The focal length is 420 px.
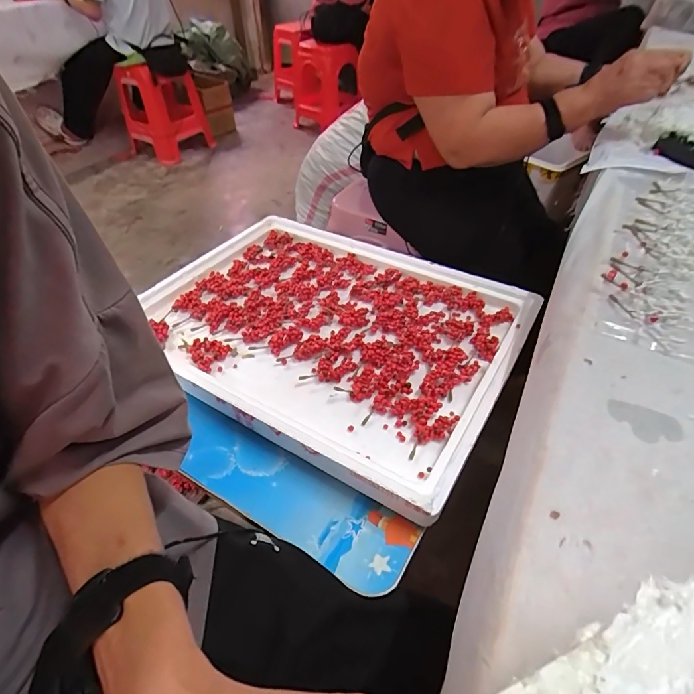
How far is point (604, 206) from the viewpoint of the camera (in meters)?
0.641

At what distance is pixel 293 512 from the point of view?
504 mm

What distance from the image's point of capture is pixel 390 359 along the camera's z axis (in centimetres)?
63.8

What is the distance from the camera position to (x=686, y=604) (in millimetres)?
176

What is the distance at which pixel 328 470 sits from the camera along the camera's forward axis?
52.4cm

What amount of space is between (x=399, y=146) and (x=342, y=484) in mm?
691

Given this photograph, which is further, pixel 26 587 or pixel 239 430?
pixel 239 430

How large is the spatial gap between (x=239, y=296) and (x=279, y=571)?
0.485m

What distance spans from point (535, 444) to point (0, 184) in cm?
38.0

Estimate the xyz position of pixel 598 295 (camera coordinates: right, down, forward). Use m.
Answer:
(0.276, -0.057, 0.466)

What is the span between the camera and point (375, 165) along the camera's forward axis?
1005 mm

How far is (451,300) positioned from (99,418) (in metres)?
0.602

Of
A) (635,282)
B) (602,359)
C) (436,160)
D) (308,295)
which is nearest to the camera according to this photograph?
(602,359)

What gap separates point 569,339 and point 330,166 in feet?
4.801

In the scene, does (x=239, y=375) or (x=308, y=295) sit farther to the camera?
(x=308, y=295)

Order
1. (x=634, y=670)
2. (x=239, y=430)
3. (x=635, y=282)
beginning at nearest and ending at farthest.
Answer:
1. (x=634, y=670)
2. (x=635, y=282)
3. (x=239, y=430)

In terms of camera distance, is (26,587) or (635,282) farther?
(635,282)

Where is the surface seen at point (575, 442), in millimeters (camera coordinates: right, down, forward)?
(185, 77, 342)

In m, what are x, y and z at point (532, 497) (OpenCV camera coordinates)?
(0.136, 0.111, 0.311)

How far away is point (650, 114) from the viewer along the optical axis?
786mm

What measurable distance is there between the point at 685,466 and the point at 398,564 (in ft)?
0.933

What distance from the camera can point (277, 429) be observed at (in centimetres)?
52.5

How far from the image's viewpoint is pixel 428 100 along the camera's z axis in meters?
0.780
